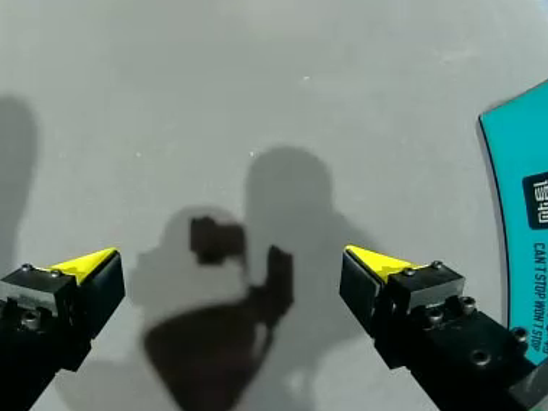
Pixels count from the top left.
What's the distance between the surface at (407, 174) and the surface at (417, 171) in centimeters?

1.3

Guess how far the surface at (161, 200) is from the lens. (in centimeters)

24.7

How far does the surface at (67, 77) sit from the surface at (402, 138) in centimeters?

34.1

